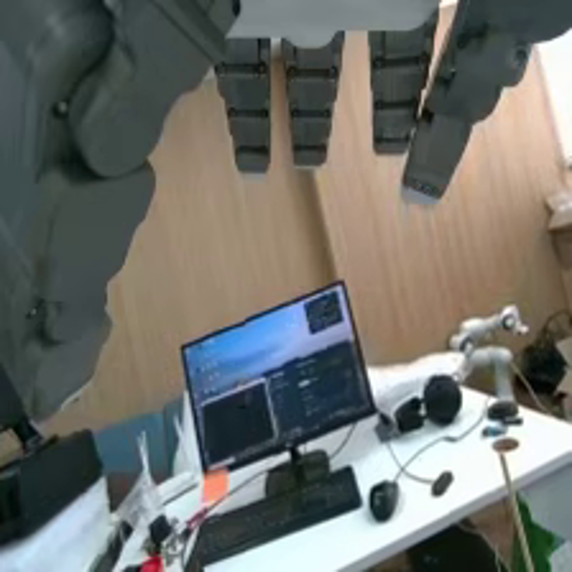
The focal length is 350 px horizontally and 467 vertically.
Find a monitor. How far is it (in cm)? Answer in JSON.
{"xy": [274, 376], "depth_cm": 107.7}
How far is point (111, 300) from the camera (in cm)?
269.4
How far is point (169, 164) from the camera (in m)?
2.82
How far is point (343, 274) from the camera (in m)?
2.67
